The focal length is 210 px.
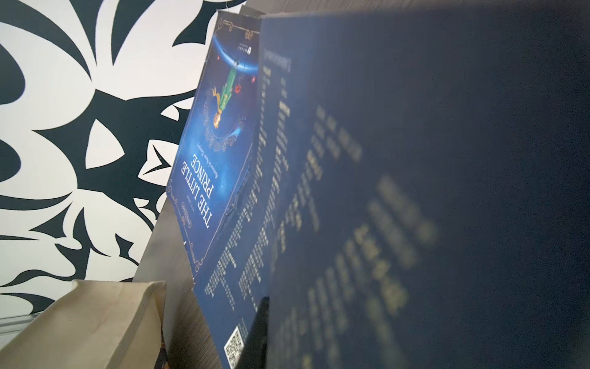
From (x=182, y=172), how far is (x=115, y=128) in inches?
12.32

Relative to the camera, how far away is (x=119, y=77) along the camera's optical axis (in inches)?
15.22

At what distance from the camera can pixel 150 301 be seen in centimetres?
30.6

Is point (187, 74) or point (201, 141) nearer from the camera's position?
point (201, 141)

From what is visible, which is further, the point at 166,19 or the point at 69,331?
the point at 166,19

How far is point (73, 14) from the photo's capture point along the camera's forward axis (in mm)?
320

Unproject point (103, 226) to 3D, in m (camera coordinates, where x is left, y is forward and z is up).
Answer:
(0.490, 0.560, -0.102)

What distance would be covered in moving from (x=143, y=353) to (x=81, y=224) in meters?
0.452

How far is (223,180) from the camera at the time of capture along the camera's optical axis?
175 millimetres

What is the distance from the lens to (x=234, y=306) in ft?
0.463

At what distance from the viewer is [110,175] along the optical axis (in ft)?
1.598

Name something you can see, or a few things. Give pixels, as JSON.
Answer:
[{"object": "dark blue book", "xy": [415, 191]}]

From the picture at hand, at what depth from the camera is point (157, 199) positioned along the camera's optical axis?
1.887 feet

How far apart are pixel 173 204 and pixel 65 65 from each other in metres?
0.329

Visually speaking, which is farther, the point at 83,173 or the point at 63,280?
the point at 63,280

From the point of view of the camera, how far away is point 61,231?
0.521 m

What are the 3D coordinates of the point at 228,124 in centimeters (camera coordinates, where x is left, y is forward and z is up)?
(4.8, 17.7, 4.9)

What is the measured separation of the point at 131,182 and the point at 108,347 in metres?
0.368
